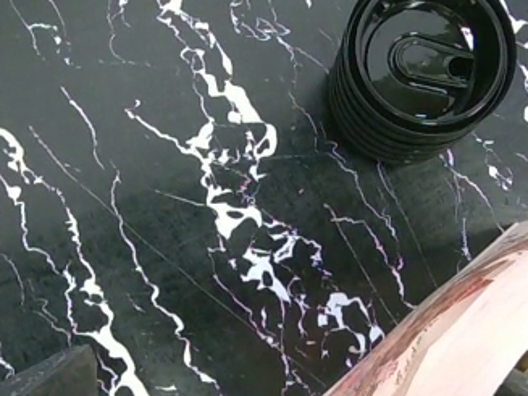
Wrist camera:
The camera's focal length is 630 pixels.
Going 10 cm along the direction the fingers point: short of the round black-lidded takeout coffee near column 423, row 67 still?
Yes.

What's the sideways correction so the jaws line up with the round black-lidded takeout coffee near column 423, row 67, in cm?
7.2 cm right.

